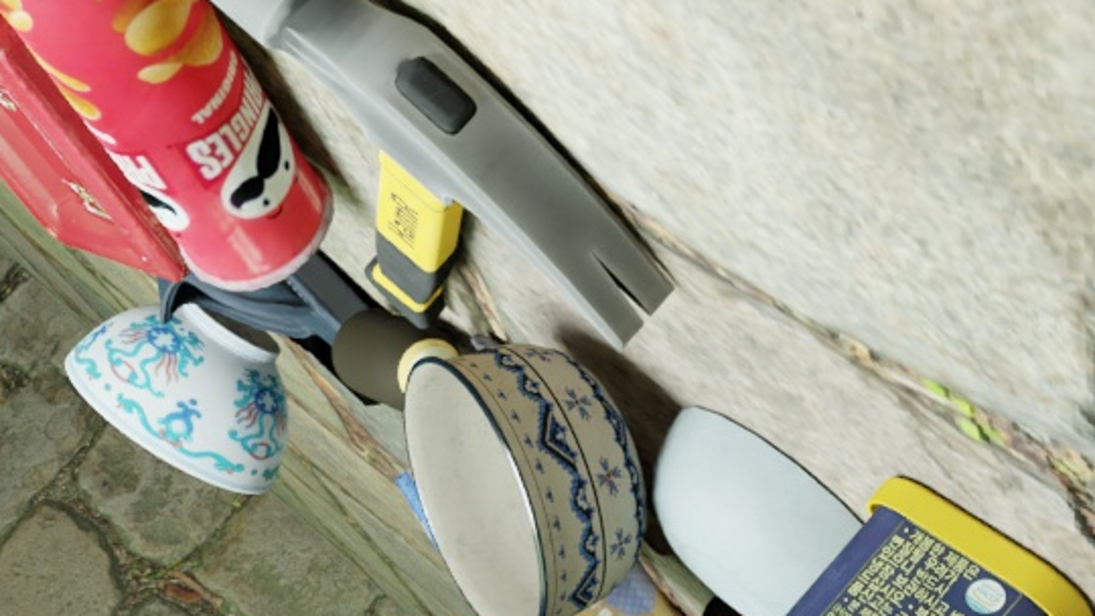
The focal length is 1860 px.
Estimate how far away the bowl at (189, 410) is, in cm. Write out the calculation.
Edges: (71, 347), (280, 464)
Actual size ≈ 14.3 cm
Size in the image = √((280 - 71)² + (464 - 347)²) = 240 px
Distance from the camera = focal length · actual size / size in the image = 1860 · 14.3 / 240 = 110.8 cm
